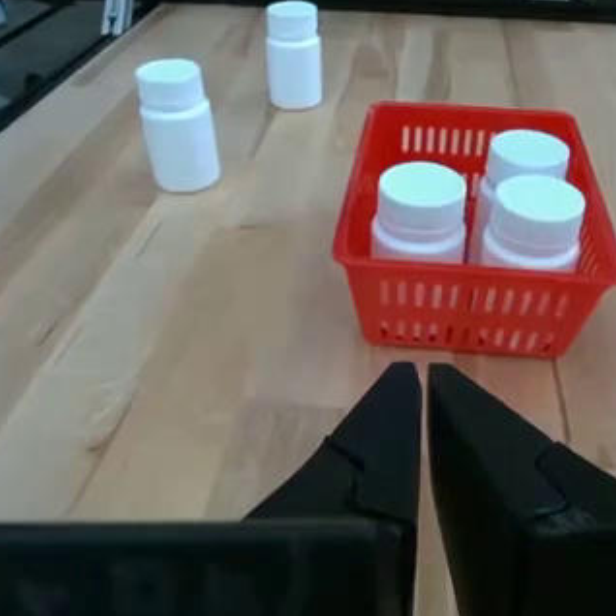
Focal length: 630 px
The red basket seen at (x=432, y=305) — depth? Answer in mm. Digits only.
256
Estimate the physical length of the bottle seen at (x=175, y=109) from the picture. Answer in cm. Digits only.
7.5
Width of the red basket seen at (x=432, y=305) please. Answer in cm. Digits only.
11.3
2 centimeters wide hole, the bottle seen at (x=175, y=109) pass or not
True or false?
False.
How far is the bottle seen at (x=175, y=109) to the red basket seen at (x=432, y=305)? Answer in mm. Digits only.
199
